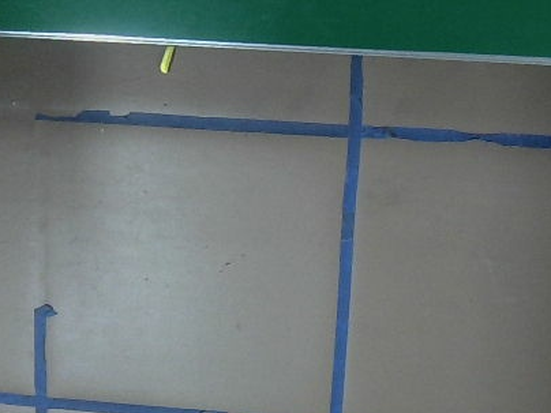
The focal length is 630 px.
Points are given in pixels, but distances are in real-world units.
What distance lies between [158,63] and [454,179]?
0.803ft

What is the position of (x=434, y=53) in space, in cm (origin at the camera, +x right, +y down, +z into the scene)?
(10.0, -9.6, 39.5)

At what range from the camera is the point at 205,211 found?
506 mm

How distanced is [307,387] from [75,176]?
25.2cm

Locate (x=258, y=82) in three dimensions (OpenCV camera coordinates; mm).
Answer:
(-13, -95, 490)

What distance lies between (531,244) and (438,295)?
0.266 feet

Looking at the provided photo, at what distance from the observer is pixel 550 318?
18.80 inches

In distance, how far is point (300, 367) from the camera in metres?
0.509

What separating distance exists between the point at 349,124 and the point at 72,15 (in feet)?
0.678

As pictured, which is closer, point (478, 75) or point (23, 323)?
point (478, 75)

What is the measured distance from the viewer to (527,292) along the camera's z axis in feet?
1.568

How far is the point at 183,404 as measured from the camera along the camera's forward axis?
0.525 meters

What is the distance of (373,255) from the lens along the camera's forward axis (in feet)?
1.612

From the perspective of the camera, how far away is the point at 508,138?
0.468m

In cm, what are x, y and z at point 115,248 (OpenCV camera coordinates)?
(-12.9, 3.4, 51.9)

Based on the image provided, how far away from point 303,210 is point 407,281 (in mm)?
99

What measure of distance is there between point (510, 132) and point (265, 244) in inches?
8.17

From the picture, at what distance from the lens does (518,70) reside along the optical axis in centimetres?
46.2

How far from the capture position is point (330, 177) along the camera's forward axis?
1.606 ft
